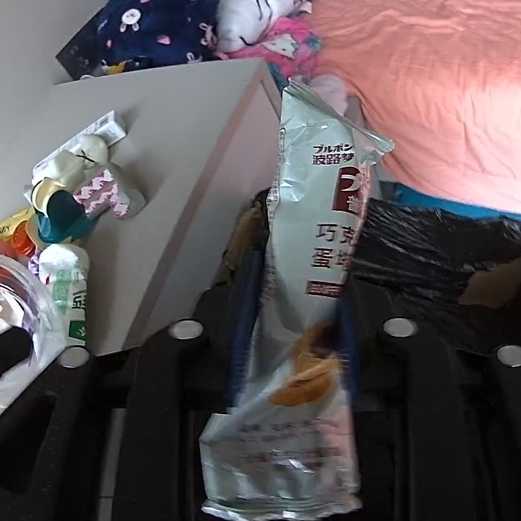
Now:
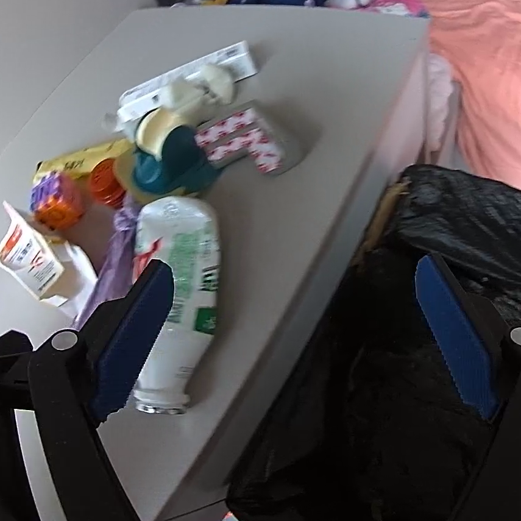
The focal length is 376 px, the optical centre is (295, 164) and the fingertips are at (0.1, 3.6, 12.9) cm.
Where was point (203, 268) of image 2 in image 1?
[73, 292]
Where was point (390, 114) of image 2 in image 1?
[222, 153]
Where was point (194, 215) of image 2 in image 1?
[68, 256]
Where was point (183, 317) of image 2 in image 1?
[61, 327]
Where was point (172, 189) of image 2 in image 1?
[63, 238]
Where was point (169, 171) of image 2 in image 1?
[58, 225]
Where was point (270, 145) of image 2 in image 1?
[121, 196]
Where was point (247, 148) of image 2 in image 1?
[109, 200]
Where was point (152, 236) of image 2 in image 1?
[45, 274]
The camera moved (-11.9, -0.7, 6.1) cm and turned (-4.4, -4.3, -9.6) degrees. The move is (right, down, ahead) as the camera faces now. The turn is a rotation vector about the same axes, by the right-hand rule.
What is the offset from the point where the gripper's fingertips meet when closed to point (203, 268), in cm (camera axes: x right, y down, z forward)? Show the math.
Same point in image 1: (73, 292)
Lens distortion: too large to triangulate
Estimated depth ~ 21.4 cm
Right of the camera ~ -5.5 cm
Down from the camera ~ 6.2 cm
From the fingertips = (right, down, depth) - fingertips = (-5.5, 6.2, 21.4) - (0.1, 3.6, 12.9) = (-5.6, 2.6, 8.5) cm
Between the fingers? no
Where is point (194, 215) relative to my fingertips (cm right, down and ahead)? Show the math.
Same point in image 1: (68, 256)
Lens distortion: too large to triangulate
Estimated depth ~ 23.4 cm
Right of the camera ~ -6.5 cm
Down from the camera ~ 3.3 cm
From the fingertips = (right, down, depth) - fingertips = (-6.5, 3.3, 23.4) - (0.1, 3.6, 12.9) = (-6.6, -0.3, 10.5) cm
Between the fingers? no
